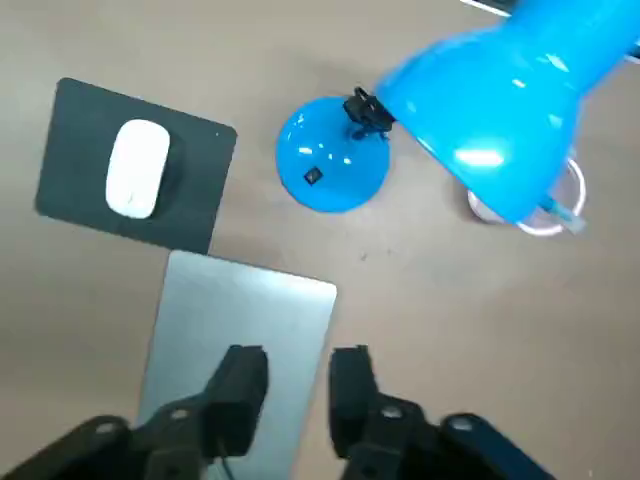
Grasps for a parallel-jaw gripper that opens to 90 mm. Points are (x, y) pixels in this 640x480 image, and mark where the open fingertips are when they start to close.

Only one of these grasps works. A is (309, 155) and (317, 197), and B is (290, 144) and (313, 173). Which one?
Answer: A

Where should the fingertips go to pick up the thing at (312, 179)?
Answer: [[301, 165], [322, 187]]

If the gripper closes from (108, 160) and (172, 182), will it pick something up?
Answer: Yes

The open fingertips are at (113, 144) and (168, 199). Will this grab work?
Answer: Yes

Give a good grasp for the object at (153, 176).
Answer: [[107, 159], [174, 180]]

